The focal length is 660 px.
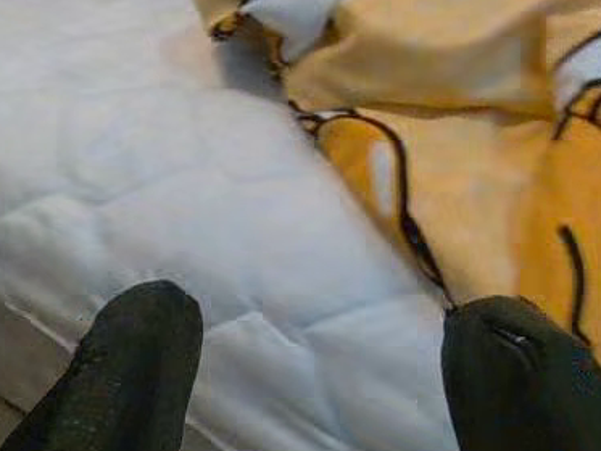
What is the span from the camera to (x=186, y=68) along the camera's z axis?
0.553 m

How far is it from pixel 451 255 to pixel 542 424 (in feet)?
0.895

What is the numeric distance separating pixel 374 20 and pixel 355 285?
0.167m

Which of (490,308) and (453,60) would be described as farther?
(453,60)

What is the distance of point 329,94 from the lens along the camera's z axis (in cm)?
44.6

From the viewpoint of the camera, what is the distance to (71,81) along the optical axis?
0.560 m

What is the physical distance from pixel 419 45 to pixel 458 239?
5.04 inches

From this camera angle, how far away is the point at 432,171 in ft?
1.226

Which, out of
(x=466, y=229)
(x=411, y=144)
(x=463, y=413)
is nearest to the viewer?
(x=463, y=413)

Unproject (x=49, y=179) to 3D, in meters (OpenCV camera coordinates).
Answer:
(-0.190, -0.034, 0.488)

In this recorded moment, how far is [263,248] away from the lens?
0.402 metres

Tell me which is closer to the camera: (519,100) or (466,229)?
(466,229)

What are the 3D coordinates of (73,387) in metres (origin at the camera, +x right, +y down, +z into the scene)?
(-0.025, 0.018, 0.071)

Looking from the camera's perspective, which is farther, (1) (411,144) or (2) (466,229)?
(1) (411,144)

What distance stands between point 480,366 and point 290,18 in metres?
0.405

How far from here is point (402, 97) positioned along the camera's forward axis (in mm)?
415

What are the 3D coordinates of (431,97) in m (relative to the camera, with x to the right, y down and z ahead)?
(0.079, -0.077, 0.407)

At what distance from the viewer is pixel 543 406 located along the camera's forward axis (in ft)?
0.232

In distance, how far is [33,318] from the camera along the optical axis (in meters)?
0.507

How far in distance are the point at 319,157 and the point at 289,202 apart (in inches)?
1.73

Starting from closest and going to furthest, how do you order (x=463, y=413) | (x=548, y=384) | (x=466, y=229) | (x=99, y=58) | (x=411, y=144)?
1. (x=548, y=384)
2. (x=463, y=413)
3. (x=466, y=229)
4. (x=411, y=144)
5. (x=99, y=58)

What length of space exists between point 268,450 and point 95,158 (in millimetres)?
248

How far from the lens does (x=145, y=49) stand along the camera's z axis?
0.590 metres
